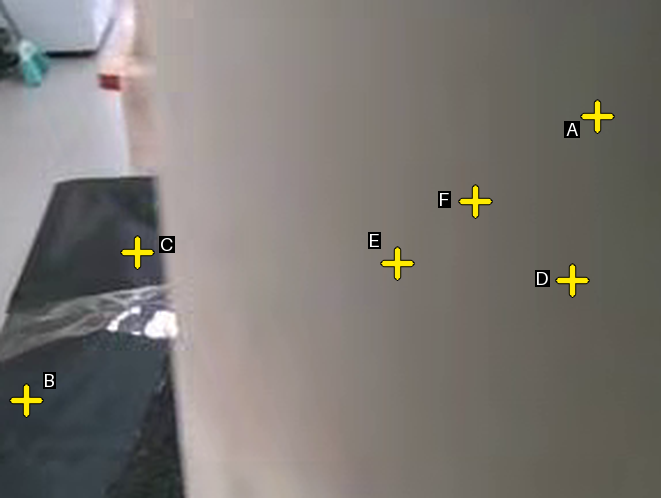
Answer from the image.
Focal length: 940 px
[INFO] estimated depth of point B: 20 inches
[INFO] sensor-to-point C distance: 26 inches
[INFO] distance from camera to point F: 2 inches
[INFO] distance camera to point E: 2 inches
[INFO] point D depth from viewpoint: 2 inches
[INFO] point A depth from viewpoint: 2 inches
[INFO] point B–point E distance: 20 inches
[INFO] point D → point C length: 25 inches
